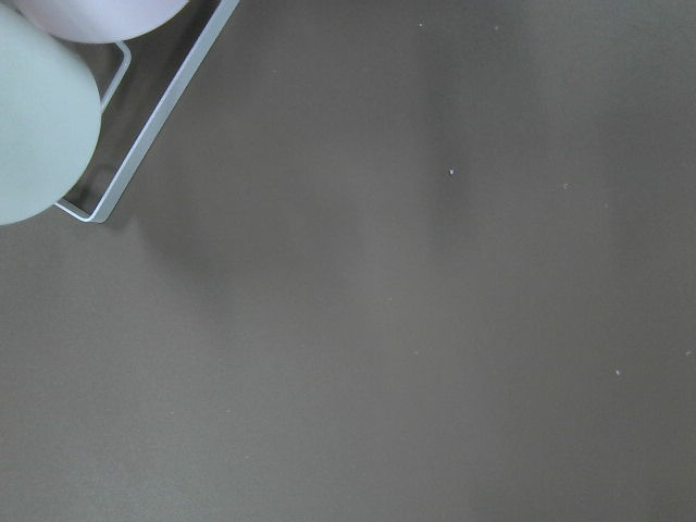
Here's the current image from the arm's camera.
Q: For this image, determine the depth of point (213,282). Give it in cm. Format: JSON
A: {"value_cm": 27.3}
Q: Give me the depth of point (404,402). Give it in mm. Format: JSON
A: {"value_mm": 275}
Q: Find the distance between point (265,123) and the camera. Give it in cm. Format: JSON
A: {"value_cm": 26.9}
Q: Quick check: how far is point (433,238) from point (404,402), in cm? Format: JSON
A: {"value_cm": 9.1}
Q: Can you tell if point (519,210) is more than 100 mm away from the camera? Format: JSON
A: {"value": true}
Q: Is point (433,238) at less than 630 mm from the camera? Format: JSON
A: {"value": true}
